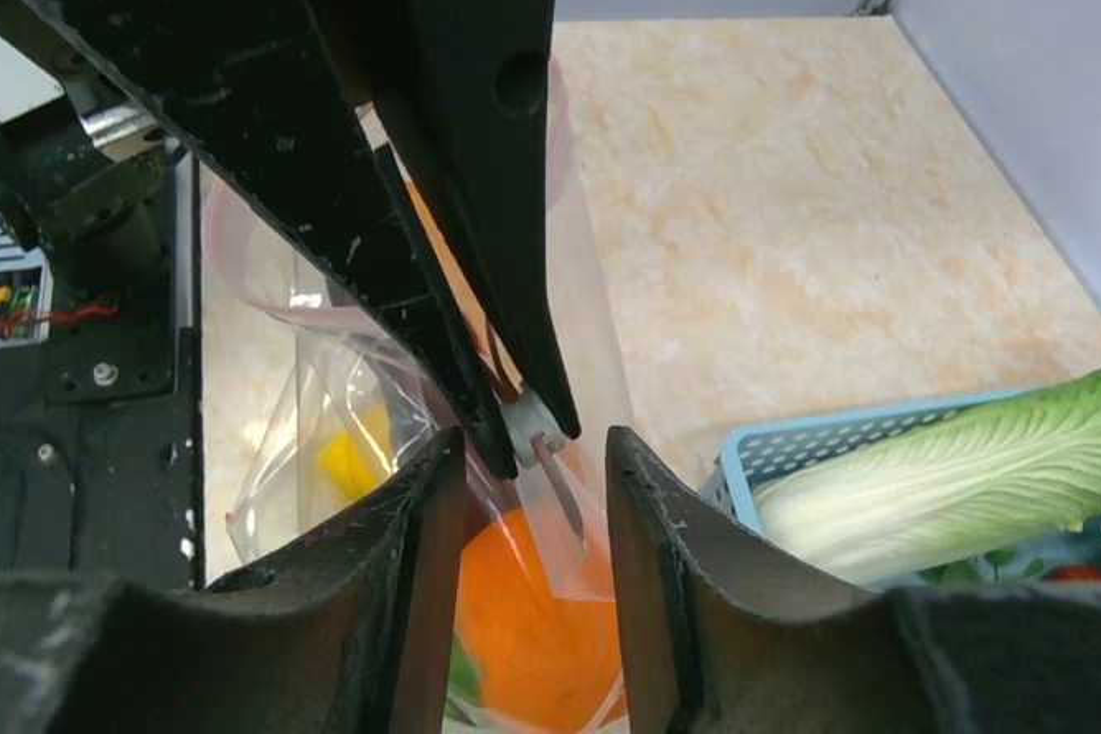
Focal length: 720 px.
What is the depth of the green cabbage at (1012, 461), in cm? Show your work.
Physical size ≈ 7.6 cm
Opposite edges: (996, 401), (1033, 536)
Size in pixels = √((1033 − 996)² + (536 − 401)²) = 140 px
Distance from the camera = focal length × physical size ÷ size in pixels = 720 × 7.6 ÷ 140 = 39.1 cm
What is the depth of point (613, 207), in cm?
57.2
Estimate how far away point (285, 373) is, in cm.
45.9
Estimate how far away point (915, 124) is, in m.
0.692
